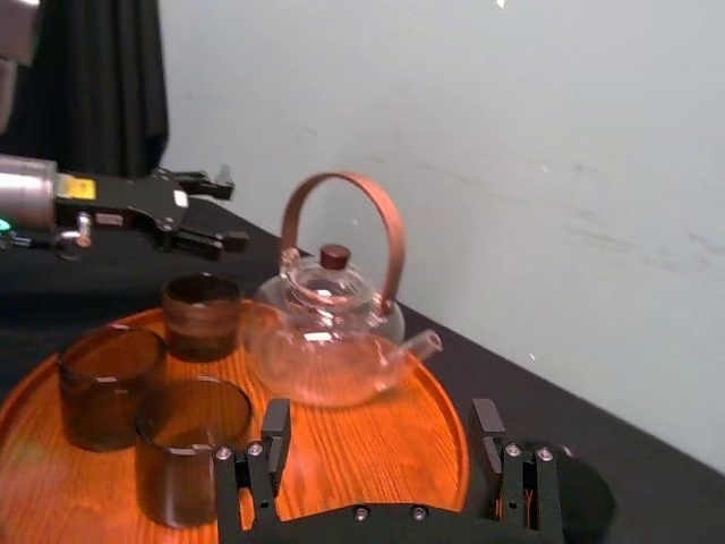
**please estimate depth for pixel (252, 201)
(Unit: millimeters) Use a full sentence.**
The camera sees pixel (252, 201) at a depth of 818 millimeters.

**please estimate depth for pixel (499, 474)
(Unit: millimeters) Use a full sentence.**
The camera sees pixel (499, 474) at a depth of 148 millimeters.

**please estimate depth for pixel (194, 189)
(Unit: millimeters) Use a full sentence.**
The camera sees pixel (194, 189) at a depth of 440 millimeters.

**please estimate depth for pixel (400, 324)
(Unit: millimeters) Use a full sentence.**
The camera sees pixel (400, 324) at a depth of 385 millimeters.

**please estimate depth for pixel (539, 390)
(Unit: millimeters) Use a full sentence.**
The camera sees pixel (539, 390) at a depth of 455 millimeters.

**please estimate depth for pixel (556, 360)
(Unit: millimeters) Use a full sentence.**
The camera sees pixel (556, 360) at a depth of 480 millimeters.

